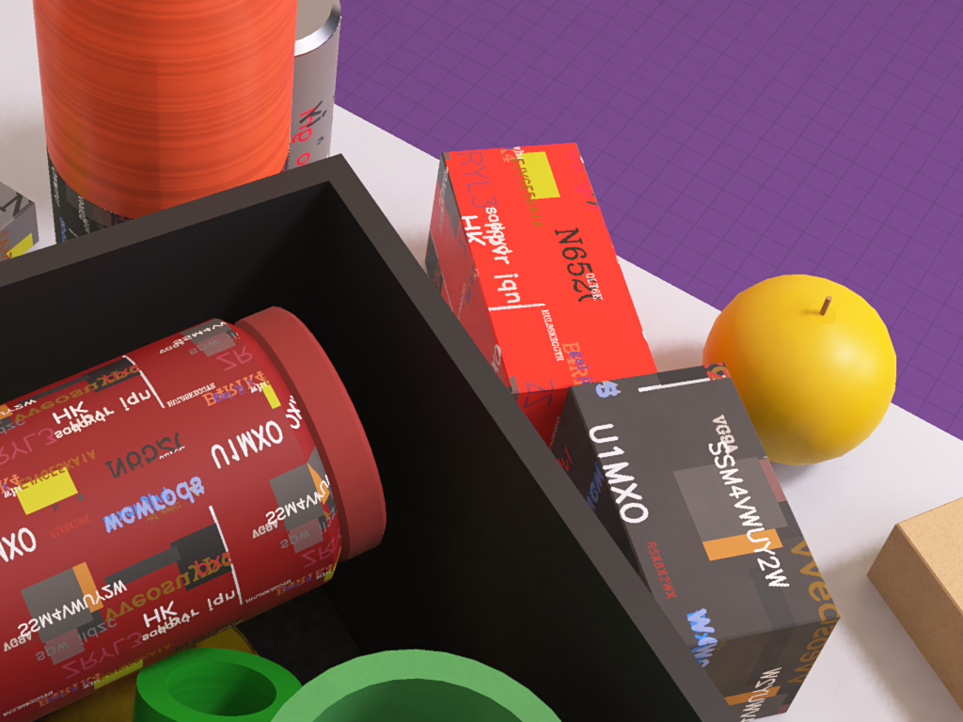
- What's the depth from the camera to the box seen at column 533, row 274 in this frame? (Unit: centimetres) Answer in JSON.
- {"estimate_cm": 73.0}
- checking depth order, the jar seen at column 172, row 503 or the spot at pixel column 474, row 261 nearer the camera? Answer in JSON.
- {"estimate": "jar seen at column 172, row 503"}
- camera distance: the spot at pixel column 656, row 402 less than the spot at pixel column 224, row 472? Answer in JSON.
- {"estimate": false}
